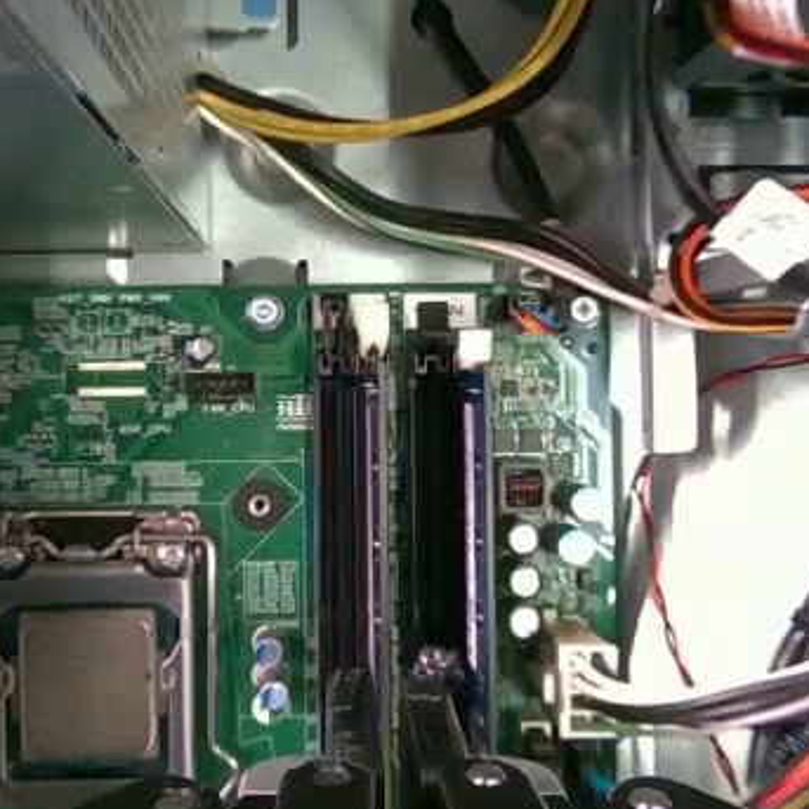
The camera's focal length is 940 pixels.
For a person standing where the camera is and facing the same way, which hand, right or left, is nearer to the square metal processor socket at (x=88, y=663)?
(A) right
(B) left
B
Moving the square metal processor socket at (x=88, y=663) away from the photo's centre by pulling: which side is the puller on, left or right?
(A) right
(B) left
B
